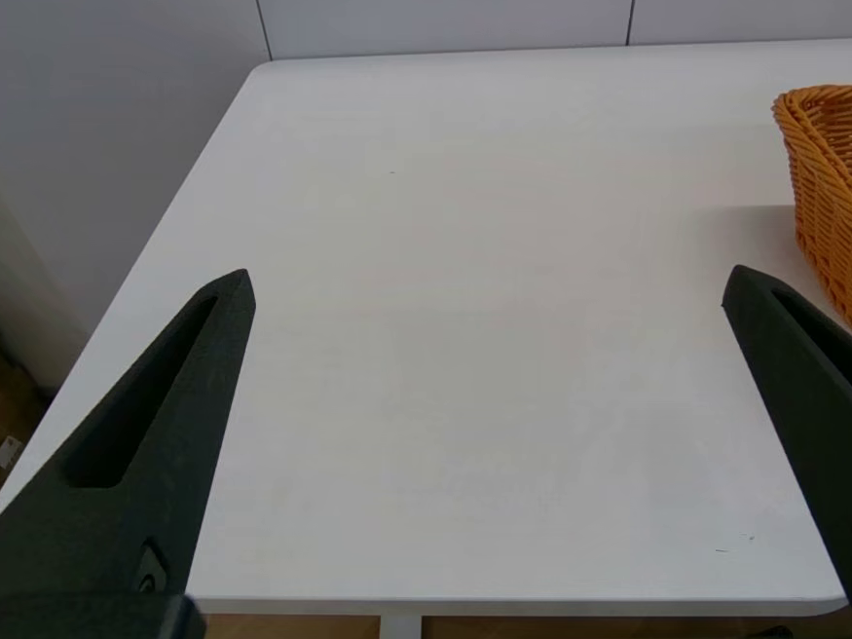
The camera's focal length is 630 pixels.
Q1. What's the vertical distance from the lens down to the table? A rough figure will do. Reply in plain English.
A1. The camera is at 28 centimeters.

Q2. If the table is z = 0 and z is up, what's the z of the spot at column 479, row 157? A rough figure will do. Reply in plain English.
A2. Its height is 0 centimeters.

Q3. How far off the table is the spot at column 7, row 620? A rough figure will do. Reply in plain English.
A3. It's 22 centimeters up.

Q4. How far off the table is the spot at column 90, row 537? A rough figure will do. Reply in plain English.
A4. It's 21 centimeters up.

